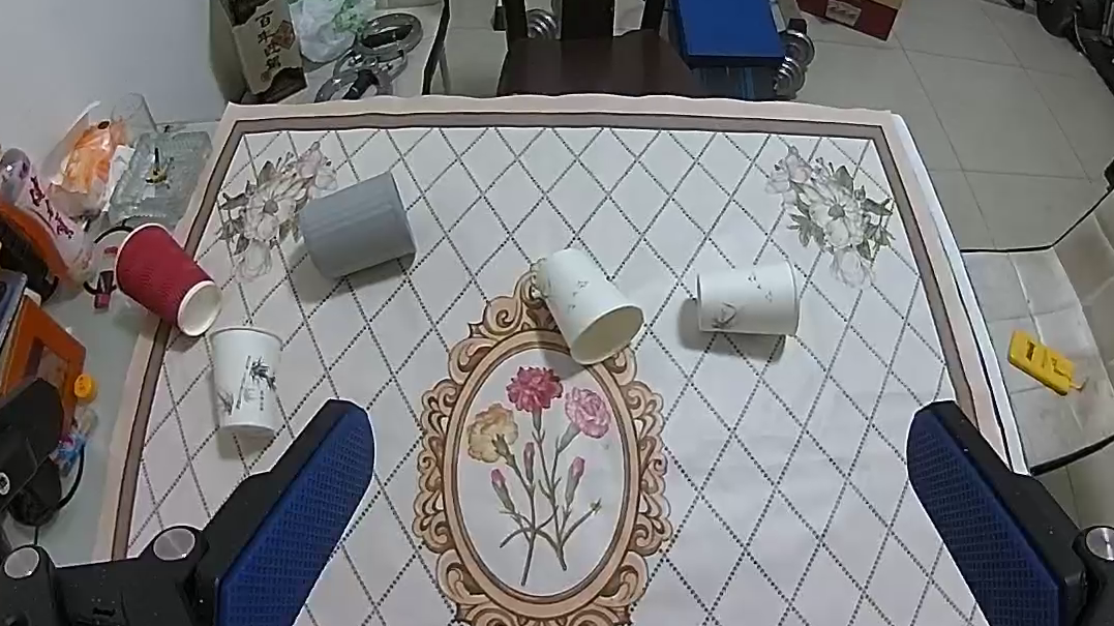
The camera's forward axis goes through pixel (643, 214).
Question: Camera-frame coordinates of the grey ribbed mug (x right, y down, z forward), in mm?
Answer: (-267, 3, 559)

